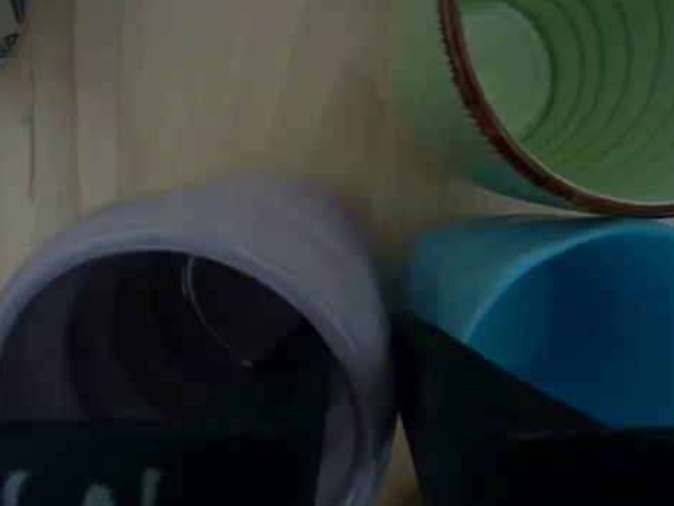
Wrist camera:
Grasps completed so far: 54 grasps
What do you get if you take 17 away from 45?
Taking 17 away from 45 leaves 28.
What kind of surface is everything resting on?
A light wooden surface
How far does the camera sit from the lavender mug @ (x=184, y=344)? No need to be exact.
16 cm
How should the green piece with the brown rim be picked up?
Grip it gently by the side or rim and lift slowly, since it looks like it could be breakable ceramic.
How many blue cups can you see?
There is one blue cup.
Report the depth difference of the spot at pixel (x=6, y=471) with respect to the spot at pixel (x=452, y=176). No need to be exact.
-16 cm
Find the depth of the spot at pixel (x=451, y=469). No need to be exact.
7 cm
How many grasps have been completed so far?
So far, 54 grasps have been completed.
